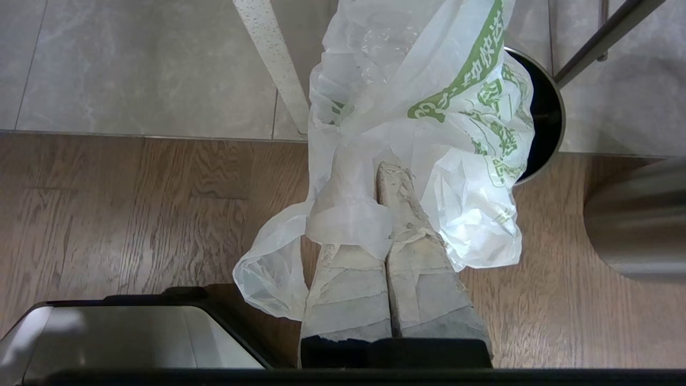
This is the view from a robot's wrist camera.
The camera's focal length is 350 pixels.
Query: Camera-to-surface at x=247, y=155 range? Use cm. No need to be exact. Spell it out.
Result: seventy-six centimetres
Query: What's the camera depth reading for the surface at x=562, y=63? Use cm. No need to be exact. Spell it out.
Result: seventy-six centimetres
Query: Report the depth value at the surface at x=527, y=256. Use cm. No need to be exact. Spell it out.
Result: seventy-one centimetres
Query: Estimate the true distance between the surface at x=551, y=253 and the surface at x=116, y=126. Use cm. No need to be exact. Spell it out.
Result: ninety-nine centimetres
